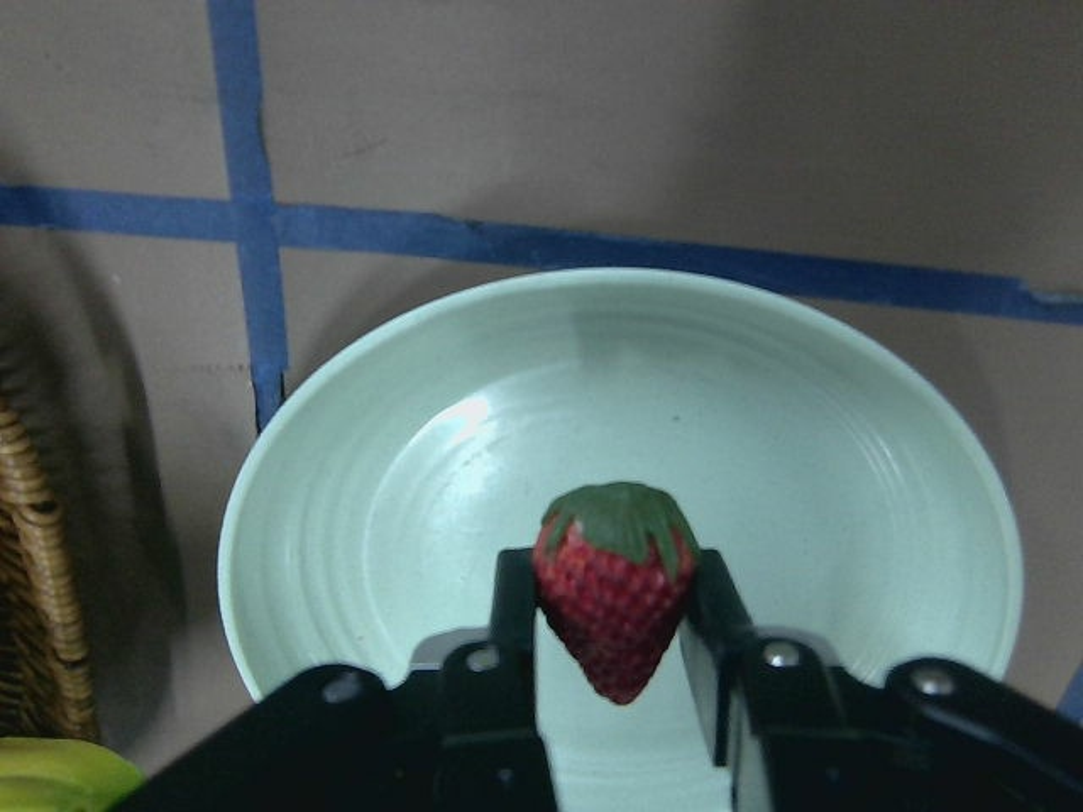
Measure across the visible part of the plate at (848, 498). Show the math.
Physical span ≈ 16.8 cm
Edge pixels: (233, 487), (993, 468)
Span in pixels = √((993 - 233)² + (487 - 468)²) = 760 px
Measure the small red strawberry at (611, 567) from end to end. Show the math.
Physical span ≈ 3.5 cm
Edge pixels: (581, 665), (638, 485)
Span in pixels = √((638 - 581)² + (665 - 485)²) = 189 px
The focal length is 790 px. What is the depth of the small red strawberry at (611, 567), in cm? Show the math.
Distance from the camera = focal length × physical span / span in pixels = 790 × 3.5 / 189 = 14.6 cm
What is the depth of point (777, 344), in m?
0.17
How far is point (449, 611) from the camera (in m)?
0.22
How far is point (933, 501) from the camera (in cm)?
18.5
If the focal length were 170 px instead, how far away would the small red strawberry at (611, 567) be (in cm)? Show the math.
Distance from the camera = focal length × physical span / span in pixels = 170 × 3.5 / 189 = 3.1 cm
